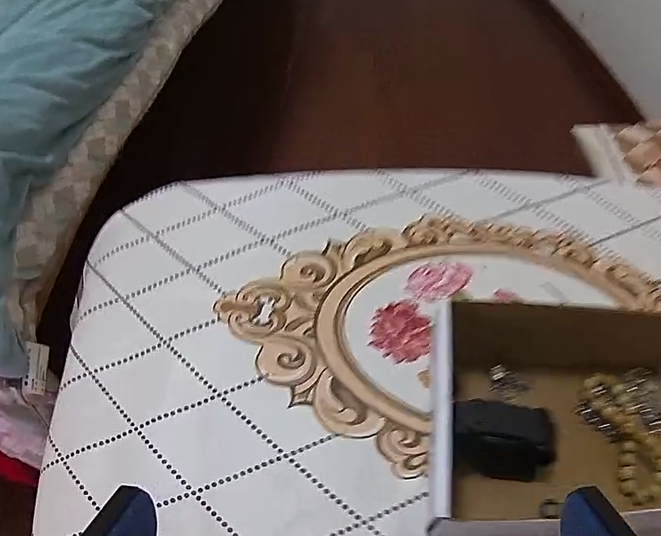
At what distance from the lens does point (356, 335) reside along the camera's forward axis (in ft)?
1.107

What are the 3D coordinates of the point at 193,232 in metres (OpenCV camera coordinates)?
(-0.117, -0.032, 0.415)

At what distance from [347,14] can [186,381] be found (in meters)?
1.780

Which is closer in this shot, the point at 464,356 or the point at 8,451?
the point at 464,356

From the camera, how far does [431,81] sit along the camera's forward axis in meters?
1.379

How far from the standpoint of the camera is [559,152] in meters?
1.154

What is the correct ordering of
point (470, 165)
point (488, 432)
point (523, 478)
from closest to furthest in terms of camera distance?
1. point (488, 432)
2. point (523, 478)
3. point (470, 165)

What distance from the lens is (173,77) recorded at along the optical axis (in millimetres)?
1526

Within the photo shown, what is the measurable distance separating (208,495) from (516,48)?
5.605 feet

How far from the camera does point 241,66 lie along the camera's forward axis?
1520 millimetres

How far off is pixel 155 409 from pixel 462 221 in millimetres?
276

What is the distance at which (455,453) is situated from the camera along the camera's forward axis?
10.81 inches

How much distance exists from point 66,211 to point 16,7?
46.2 centimetres

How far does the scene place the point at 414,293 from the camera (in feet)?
1.166

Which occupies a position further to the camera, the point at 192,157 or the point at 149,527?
the point at 192,157

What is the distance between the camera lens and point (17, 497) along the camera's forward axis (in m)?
0.705

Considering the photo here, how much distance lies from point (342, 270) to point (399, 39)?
4.775 feet

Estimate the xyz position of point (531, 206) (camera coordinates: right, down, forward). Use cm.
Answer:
(17.2, -5.8, 40.4)

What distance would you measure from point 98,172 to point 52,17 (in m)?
0.253

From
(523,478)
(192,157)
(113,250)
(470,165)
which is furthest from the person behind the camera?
(192,157)

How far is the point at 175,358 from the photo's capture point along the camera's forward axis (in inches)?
13.26

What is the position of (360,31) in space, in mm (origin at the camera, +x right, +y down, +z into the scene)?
(98, -857, 1637)

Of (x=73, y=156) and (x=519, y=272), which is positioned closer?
(x=519, y=272)
